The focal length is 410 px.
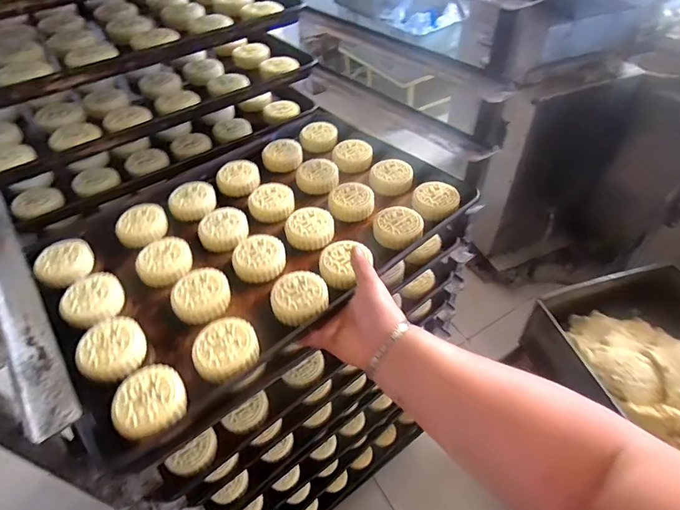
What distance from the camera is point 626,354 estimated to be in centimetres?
97.9

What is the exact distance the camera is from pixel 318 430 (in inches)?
32.23

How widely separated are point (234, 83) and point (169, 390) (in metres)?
0.551

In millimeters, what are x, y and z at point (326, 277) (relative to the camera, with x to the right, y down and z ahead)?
(-18, 29, 543)

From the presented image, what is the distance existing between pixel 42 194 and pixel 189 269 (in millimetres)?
330

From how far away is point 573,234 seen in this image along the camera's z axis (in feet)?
6.284

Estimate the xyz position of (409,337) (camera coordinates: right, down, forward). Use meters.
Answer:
(0.067, 0.080, 0.401)

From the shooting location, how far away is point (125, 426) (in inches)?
15.86

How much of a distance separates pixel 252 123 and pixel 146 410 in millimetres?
630

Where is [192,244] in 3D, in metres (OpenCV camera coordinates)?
(-0.223, -0.017, 0.625)

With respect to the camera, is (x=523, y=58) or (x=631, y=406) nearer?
(x=631, y=406)

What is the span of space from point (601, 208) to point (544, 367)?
3.147 ft

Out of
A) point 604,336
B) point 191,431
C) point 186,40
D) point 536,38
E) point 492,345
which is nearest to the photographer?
point 191,431

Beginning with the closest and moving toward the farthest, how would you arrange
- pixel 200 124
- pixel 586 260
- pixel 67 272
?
pixel 67 272 < pixel 200 124 < pixel 586 260

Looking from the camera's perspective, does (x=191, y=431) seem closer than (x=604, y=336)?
Yes

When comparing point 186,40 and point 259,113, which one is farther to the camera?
point 259,113

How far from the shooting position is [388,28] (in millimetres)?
2401

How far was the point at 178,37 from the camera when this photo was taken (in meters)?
0.665

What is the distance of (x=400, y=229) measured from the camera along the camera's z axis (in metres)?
0.586

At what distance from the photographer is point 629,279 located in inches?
43.21

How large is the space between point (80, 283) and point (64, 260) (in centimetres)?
6.4

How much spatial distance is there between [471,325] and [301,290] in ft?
4.371

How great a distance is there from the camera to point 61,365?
15.35 inches
